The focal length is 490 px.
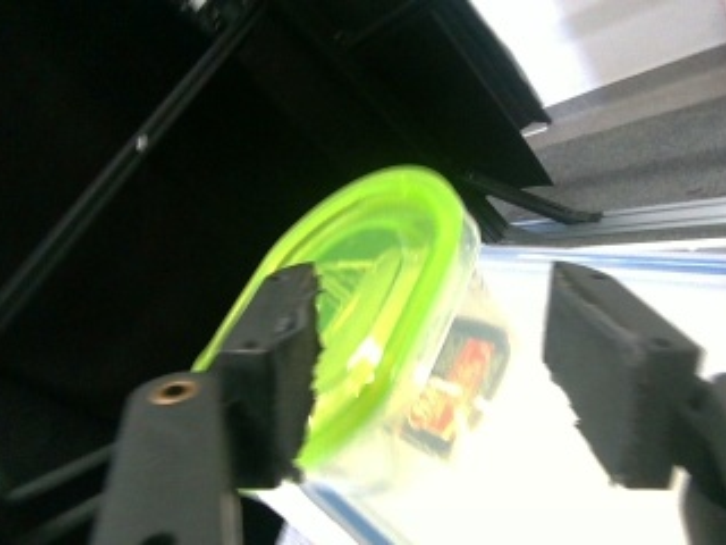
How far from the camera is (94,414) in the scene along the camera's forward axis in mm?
1048

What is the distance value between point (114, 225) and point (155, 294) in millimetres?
164

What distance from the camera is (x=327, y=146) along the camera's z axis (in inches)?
46.49

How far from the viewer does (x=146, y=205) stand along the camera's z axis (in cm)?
104.0

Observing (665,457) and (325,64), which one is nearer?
(665,457)

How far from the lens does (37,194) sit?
0.939 meters

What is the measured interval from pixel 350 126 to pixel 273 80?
0.205 m

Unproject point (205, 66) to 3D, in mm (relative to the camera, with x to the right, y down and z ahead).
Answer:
(-322, -423, 1029)

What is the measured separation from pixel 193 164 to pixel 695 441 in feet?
3.665

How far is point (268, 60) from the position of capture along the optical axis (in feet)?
3.529

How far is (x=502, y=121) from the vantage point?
3.737 feet

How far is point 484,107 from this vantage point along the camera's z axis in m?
1.125

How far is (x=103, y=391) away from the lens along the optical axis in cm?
105.7

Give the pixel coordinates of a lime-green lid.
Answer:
(389, 282)

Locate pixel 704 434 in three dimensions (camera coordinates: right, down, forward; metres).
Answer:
(0.047, 0.022, 0.064)

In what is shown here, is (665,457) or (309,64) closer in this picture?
(665,457)

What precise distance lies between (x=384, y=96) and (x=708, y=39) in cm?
89.6
